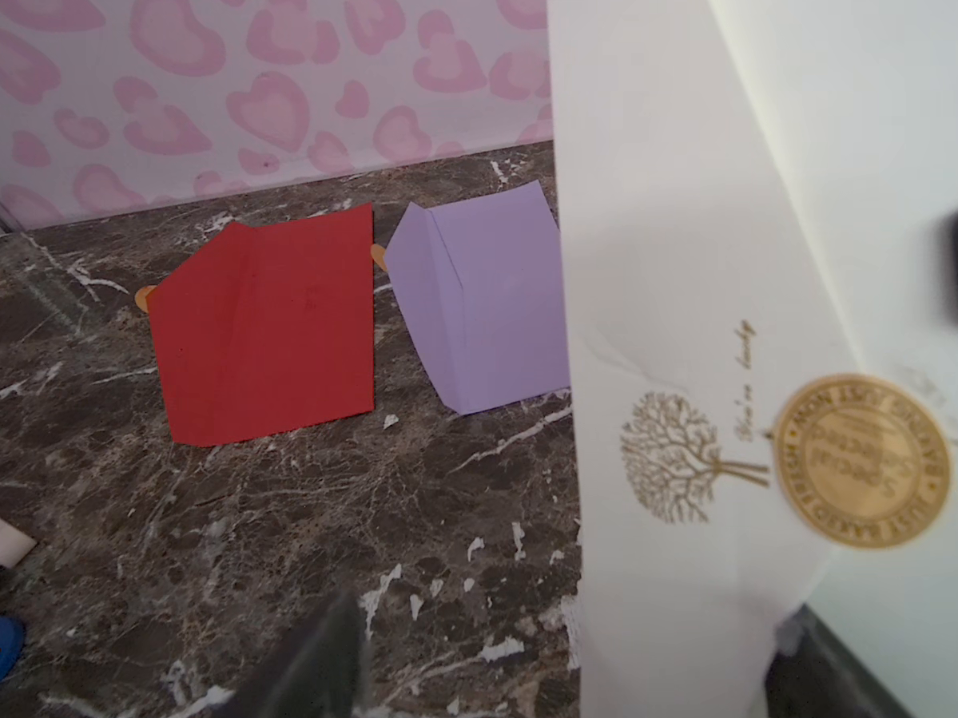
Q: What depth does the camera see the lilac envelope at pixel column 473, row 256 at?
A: 0.453 m
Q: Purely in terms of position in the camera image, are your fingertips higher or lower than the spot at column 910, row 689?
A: Higher
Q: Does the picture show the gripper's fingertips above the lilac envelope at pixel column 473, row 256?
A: No
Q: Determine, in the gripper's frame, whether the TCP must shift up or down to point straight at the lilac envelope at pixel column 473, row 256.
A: Down
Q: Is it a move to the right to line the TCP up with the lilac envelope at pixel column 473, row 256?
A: No
